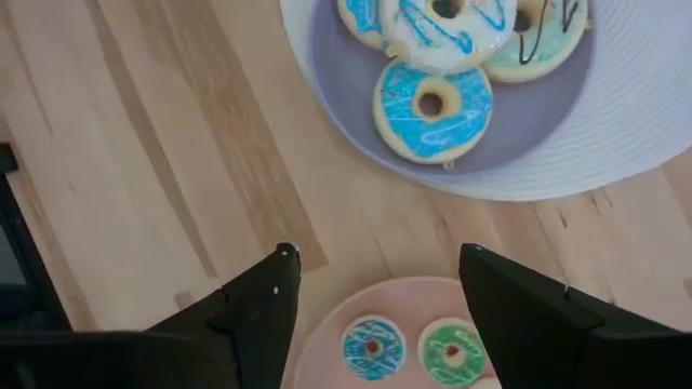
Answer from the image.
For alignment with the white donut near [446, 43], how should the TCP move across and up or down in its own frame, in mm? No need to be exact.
48 millimeters right and 68 millimeters up
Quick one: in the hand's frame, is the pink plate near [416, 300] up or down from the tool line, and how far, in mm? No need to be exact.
114 millimeters down
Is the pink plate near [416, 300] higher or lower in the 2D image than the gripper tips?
lower
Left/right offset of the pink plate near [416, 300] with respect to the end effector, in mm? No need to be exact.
43 millimeters right
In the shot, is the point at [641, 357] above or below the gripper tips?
below
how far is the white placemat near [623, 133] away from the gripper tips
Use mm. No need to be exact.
259 millimeters
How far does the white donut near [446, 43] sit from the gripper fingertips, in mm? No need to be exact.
155 millimeters
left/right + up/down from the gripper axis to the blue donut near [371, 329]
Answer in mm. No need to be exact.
7 millimeters right and 128 millimeters down
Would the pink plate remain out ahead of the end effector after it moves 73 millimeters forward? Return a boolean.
true
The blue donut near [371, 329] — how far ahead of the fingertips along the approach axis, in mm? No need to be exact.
115 millimeters
